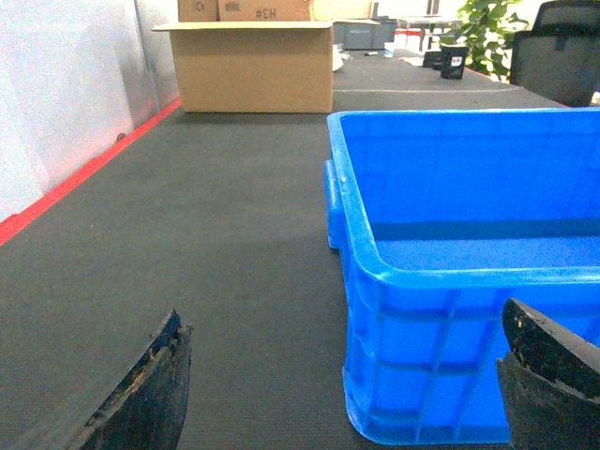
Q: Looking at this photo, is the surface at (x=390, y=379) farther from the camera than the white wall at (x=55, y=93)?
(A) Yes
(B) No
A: (B)
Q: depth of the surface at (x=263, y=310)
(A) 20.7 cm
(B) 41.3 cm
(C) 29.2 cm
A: (B)
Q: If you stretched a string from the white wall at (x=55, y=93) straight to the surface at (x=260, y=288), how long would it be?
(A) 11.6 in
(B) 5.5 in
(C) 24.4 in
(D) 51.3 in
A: (C)
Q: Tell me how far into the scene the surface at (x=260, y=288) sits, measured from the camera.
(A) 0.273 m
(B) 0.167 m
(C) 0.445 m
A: (C)
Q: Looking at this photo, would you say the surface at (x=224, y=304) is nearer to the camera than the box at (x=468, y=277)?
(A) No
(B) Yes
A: (A)
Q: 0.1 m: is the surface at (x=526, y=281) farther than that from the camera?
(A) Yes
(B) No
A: (A)
